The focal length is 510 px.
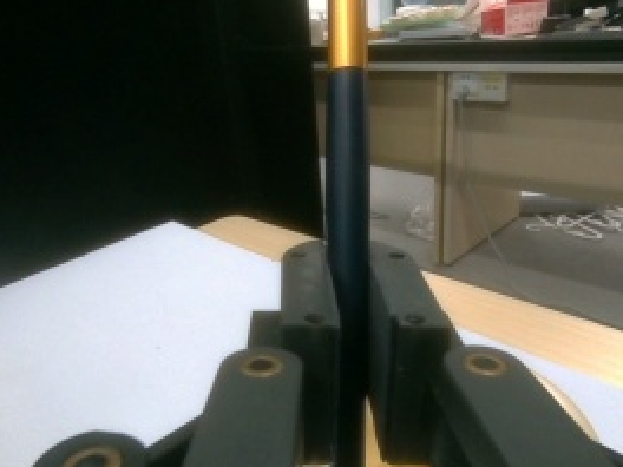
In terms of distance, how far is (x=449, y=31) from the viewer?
172.0cm

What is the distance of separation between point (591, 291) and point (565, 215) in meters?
0.576

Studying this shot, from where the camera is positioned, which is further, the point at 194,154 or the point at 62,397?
the point at 194,154

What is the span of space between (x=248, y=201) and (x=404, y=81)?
624 millimetres

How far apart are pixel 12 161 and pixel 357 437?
1070mm

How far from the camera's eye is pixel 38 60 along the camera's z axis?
0.994 meters

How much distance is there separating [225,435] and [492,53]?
1.072m

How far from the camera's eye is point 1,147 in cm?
95.0

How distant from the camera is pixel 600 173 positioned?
53.45 inches

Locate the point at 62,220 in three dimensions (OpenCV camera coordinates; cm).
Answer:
(-53.0, -2.7, 106.9)

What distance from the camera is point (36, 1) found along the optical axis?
0.986 m

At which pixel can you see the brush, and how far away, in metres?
(345,204), 0.097 metres

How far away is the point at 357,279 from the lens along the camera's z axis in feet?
0.311

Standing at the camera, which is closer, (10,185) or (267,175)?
(10,185)

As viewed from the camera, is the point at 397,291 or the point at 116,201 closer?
the point at 397,291

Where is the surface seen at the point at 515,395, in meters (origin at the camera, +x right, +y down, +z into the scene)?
(0.026, 0.020, 0.065)

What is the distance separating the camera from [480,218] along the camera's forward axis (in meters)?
1.807

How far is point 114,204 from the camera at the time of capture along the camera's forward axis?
1.168 meters
